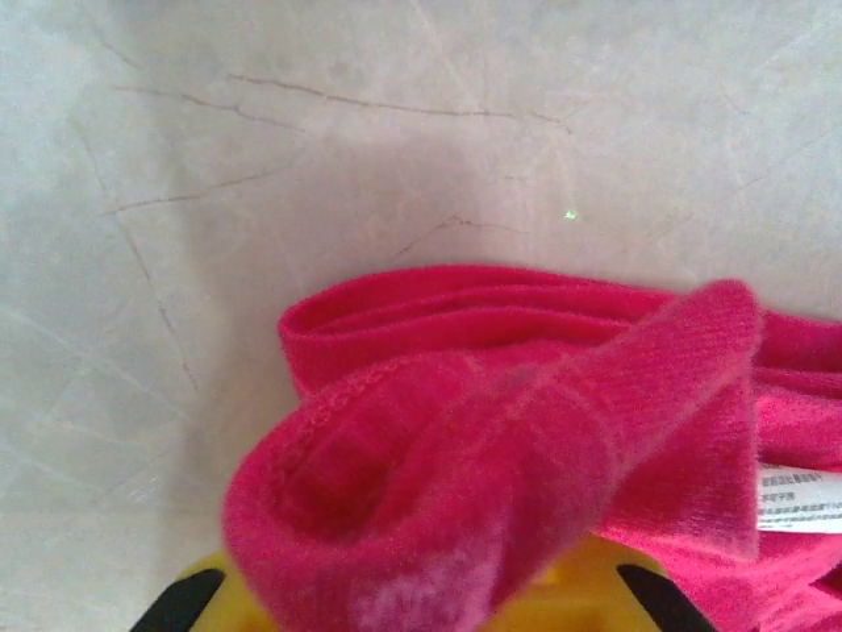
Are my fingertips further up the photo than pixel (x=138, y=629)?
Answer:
Yes.
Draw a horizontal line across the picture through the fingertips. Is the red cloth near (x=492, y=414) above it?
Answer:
Yes.
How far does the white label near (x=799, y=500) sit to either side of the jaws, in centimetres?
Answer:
Right 7.3 cm.
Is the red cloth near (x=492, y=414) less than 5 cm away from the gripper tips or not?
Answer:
Yes.
